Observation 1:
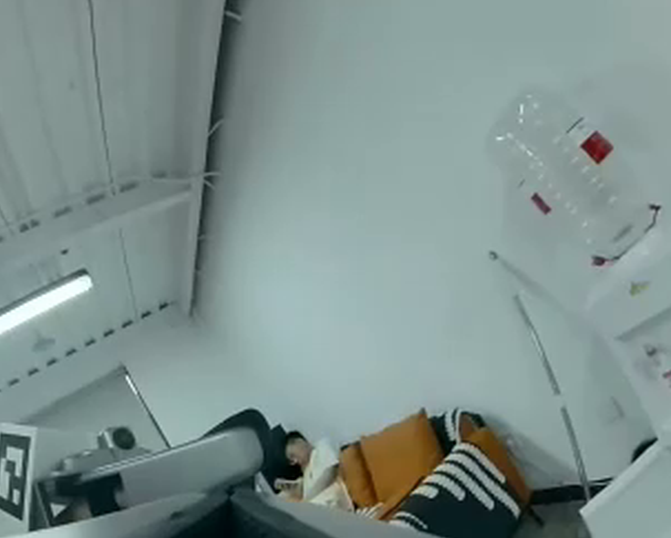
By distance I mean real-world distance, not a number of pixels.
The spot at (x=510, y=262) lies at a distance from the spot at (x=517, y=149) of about 1.6 ft.
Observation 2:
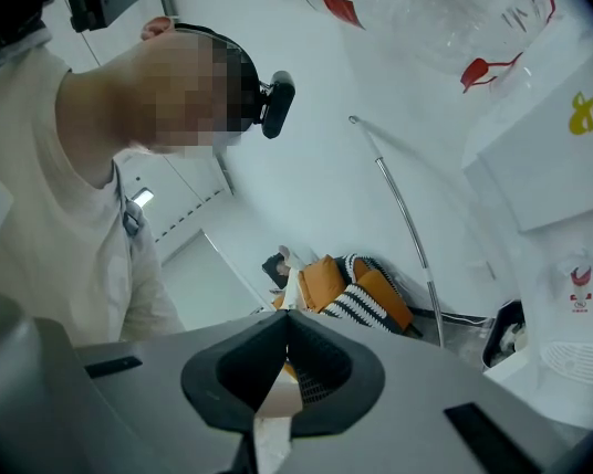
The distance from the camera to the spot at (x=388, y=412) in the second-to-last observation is 6.5 ft.
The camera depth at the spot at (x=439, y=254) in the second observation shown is 1.8 ft.
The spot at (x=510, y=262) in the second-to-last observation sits 4.0 ft from the camera.
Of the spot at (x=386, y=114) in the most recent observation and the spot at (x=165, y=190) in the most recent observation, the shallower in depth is the spot at (x=386, y=114) in the most recent observation.
